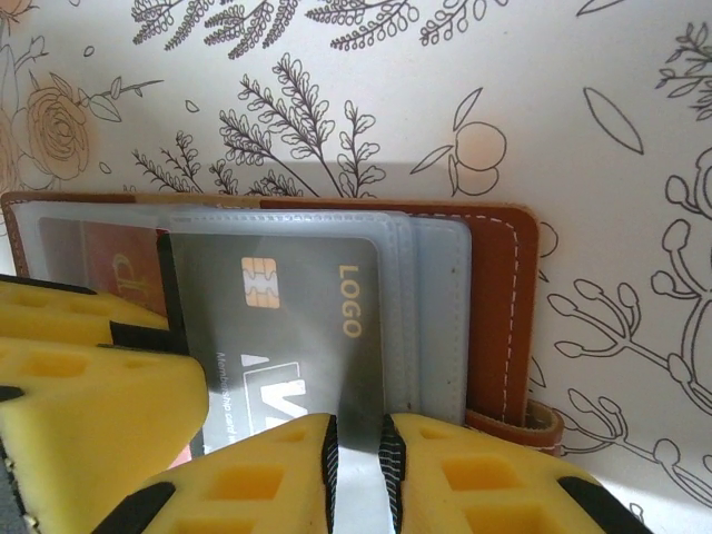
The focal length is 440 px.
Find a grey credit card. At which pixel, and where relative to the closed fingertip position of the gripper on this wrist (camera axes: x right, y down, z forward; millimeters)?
(300, 322), offset (-13, -24, -3)

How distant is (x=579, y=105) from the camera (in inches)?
2.84

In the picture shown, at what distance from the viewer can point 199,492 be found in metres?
0.060

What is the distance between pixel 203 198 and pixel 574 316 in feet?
0.292

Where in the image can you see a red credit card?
(105, 263)

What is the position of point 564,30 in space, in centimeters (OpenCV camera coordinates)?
(3.3, -3.8, 7.0)

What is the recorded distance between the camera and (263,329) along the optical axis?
0.311ft

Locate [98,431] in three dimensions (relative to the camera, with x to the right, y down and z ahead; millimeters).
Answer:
(-45, 28, 74)

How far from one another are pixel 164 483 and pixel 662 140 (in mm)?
93

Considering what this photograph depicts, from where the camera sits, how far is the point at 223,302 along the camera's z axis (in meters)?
0.097

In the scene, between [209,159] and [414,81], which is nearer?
[414,81]

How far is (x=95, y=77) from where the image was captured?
0.114 m

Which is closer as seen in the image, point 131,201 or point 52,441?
point 52,441

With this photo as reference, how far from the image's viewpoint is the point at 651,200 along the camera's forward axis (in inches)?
2.82

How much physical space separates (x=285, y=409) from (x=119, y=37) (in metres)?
0.100

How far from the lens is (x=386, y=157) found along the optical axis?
8.8 centimetres

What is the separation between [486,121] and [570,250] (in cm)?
2.8

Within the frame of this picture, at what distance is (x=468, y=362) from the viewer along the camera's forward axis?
0.086m
